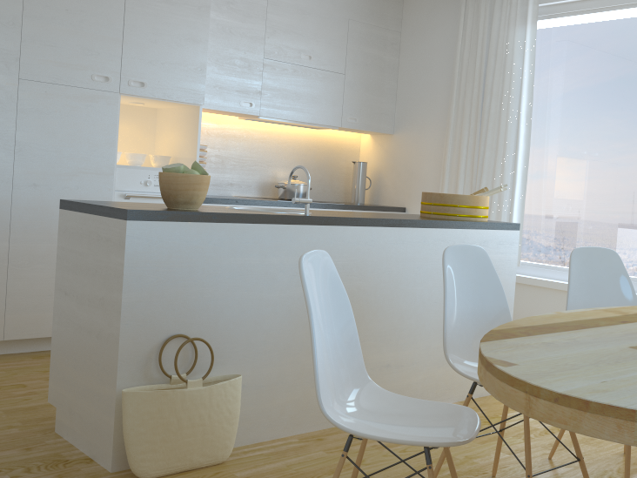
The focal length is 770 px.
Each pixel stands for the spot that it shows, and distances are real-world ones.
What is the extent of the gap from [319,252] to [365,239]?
1.33m

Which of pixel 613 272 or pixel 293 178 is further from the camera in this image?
pixel 293 178

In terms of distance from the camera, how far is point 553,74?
5.41m

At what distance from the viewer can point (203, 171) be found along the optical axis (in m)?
3.07

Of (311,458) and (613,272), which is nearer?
(311,458)

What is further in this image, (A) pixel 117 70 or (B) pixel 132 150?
(B) pixel 132 150

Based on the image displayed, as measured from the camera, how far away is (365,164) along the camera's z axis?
6462 mm

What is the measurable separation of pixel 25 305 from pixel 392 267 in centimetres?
213

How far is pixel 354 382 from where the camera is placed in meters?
2.29

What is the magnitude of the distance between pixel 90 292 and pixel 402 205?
12.4 ft

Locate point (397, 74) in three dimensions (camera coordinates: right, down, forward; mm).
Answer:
(659, -1377, 6403)

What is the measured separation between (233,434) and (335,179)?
3.85 m

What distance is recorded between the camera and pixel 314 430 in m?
3.43

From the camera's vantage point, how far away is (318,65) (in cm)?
583

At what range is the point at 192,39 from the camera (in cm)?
487

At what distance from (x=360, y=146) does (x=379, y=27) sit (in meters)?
1.06

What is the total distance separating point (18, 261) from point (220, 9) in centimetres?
218

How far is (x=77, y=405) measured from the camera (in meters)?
3.02

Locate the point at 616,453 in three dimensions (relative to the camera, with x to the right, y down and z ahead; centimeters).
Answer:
(131, 94, 345)

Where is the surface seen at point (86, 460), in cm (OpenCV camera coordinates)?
(-87, 82, 290)

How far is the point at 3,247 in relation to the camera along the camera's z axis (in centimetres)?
423

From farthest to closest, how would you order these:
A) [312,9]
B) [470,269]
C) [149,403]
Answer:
[312,9]
[470,269]
[149,403]

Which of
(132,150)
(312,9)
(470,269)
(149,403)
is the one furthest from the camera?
(312,9)
